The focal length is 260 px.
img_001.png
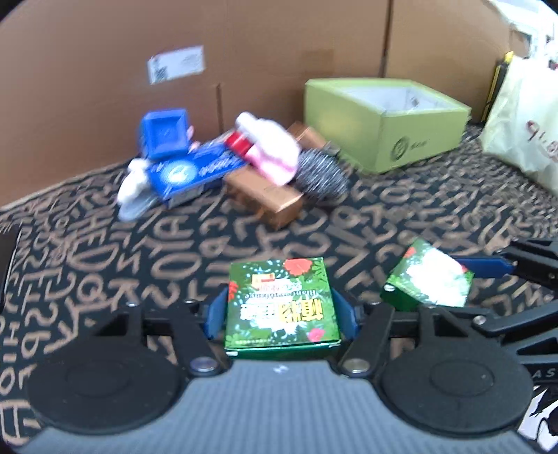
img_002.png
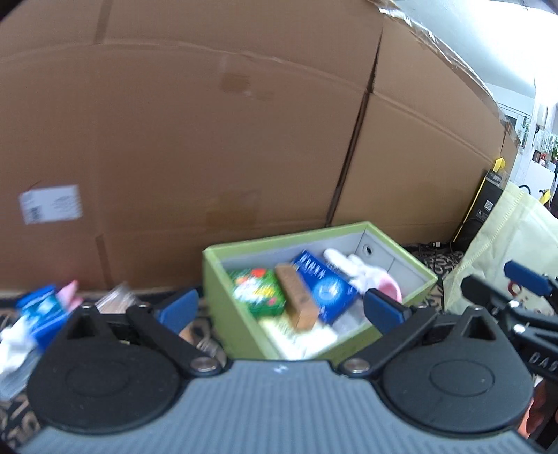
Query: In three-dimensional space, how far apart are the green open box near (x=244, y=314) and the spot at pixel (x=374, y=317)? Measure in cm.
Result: Approx. 13.1 cm
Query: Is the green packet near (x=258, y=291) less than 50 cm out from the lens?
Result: Yes
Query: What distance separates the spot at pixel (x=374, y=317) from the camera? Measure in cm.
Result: Approx. 12.1 cm
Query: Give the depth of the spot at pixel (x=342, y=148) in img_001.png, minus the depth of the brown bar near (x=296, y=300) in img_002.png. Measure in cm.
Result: 8.3 cm
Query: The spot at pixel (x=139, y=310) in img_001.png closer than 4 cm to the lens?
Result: No
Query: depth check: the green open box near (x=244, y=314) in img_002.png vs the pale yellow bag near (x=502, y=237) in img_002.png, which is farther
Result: The pale yellow bag
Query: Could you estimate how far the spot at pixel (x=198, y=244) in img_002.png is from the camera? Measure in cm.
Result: Approx. 33.5 cm
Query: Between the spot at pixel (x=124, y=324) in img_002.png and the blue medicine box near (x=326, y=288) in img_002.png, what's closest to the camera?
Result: The spot at pixel (x=124, y=324) in img_002.png
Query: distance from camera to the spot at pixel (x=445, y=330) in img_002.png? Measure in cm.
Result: Approx. 7.7 cm
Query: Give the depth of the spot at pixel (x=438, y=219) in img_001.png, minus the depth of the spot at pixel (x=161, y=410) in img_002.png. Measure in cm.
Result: 22.1 cm
